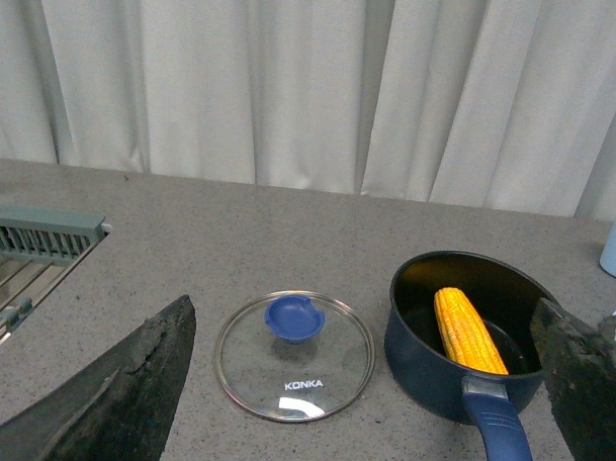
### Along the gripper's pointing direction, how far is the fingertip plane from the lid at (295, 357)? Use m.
about 0.223 m

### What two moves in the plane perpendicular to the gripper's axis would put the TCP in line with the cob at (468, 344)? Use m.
right 0.127 m, down 0.209 m

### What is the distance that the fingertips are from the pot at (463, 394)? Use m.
about 0.260 m

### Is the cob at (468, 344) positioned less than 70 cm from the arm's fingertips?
yes

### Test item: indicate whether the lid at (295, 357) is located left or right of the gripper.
left

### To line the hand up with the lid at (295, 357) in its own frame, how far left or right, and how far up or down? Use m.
left 0.038 m, down 0.252 m

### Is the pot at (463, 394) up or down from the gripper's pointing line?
down

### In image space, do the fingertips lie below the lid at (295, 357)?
no

